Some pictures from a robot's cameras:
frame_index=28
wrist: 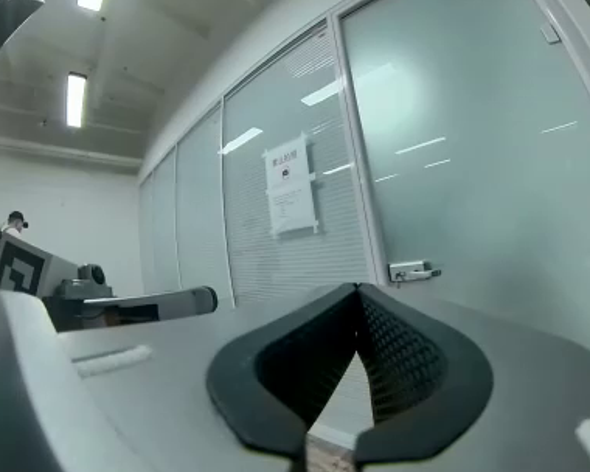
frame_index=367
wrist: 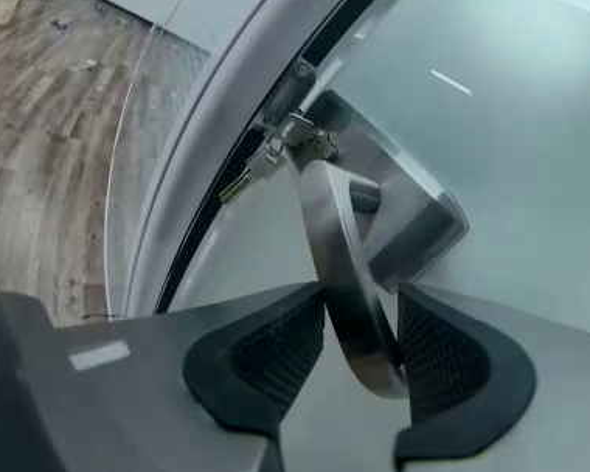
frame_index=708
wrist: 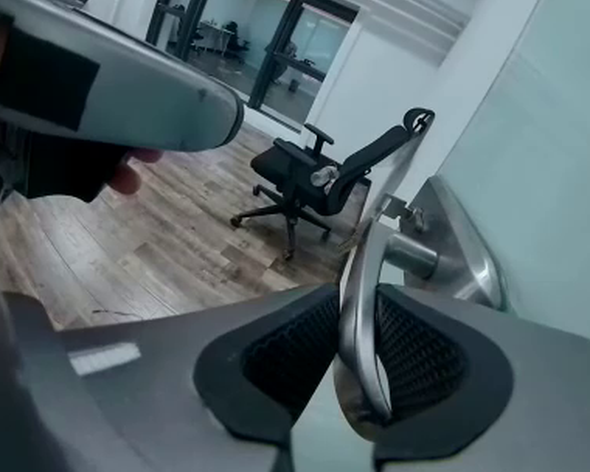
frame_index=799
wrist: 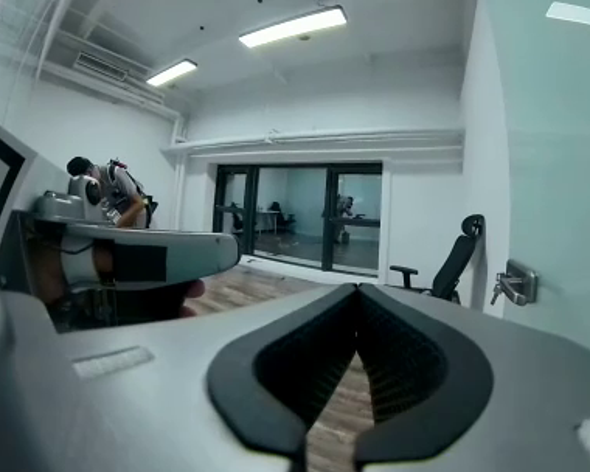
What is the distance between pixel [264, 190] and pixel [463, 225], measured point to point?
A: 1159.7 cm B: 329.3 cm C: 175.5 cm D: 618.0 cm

B

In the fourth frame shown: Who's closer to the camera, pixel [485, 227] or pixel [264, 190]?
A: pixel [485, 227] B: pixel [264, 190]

A

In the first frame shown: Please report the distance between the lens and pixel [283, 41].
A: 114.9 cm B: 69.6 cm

A

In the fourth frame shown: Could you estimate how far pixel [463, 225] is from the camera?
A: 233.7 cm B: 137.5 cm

B

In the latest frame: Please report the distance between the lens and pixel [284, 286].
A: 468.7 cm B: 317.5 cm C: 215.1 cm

B

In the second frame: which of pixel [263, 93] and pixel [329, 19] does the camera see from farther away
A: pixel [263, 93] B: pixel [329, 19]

A

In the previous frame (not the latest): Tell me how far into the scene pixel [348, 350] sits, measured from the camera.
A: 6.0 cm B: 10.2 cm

B

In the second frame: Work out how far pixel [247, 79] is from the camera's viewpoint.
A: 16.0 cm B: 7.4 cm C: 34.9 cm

A

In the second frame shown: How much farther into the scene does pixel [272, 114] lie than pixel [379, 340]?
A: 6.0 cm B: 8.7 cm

B

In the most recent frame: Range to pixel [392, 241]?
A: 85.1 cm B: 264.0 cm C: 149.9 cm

B

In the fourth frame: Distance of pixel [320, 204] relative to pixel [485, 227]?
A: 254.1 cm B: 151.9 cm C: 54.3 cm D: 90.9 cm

A

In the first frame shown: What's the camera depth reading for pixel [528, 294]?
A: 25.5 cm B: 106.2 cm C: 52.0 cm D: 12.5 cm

C

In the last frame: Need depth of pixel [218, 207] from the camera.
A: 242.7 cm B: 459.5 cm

B

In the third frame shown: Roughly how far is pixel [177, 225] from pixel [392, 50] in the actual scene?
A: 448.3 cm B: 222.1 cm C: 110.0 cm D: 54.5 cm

B

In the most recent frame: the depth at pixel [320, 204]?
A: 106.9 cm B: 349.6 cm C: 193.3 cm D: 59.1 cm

B

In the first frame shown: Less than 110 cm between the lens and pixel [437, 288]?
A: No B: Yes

B

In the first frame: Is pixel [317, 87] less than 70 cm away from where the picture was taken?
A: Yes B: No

B

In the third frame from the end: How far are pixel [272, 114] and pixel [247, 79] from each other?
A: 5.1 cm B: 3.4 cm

B

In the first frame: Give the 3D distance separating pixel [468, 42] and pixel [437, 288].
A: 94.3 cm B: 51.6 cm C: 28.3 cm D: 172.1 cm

A

